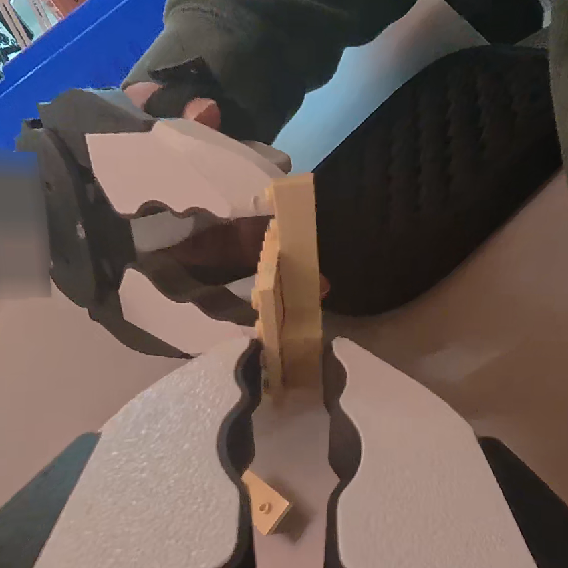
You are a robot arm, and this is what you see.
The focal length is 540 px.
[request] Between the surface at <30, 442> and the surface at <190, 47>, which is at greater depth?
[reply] surface at <30, 442>
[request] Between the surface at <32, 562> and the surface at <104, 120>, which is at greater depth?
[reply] surface at <104, 120>
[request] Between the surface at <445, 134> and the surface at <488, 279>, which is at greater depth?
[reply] surface at <445, 134>
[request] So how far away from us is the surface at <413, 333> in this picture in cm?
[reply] 24.7
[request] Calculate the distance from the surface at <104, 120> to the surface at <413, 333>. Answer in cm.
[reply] 15.2
